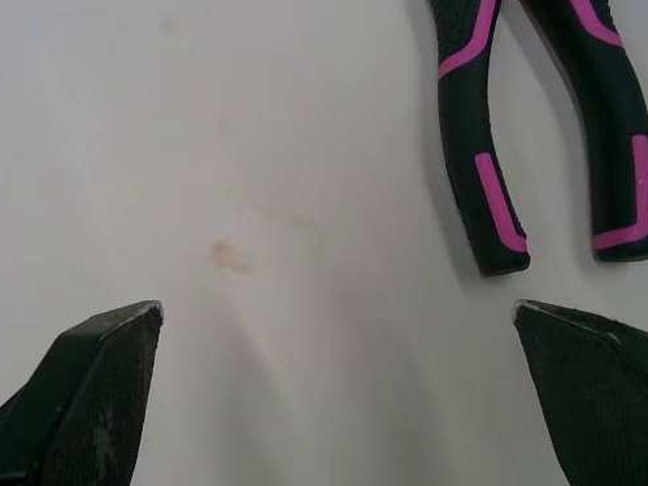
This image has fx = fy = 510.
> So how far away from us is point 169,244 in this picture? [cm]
approx. 16.0 centimetres
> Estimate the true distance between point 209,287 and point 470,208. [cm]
approx. 8.0 centimetres
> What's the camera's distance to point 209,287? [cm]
approx. 15.5 centimetres
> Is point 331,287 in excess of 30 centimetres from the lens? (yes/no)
no
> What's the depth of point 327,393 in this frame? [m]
approx. 0.146 metres
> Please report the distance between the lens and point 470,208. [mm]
approx. 141 millimetres
